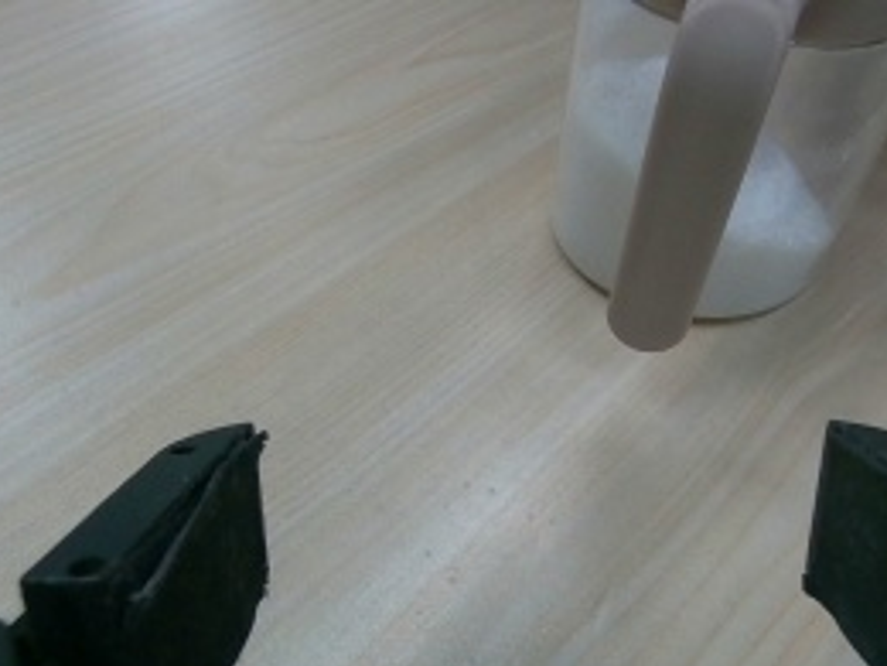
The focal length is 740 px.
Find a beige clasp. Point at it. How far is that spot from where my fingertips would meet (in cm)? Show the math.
Where the fingertips would meet: at (544, 459), depth ≈ 11.4 cm
Beige clasp: at (690, 172), depth ≈ 13.1 cm
Ahead = object depth - fingertip depth = 13.1 - 11.4 = 1.7 cm
Right of the fingertips ≈ 2.7 cm
Down from the fingertips ≈ -4.9 cm
Distance = √(ahead² + right² + down²) = √(1.7² + 2.7² + (-4.9)²) = 5.8 cm
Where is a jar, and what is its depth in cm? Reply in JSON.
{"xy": [782, 206], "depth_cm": 17.2}
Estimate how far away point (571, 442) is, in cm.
17.4
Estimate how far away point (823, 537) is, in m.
0.092
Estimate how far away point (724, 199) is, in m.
0.134
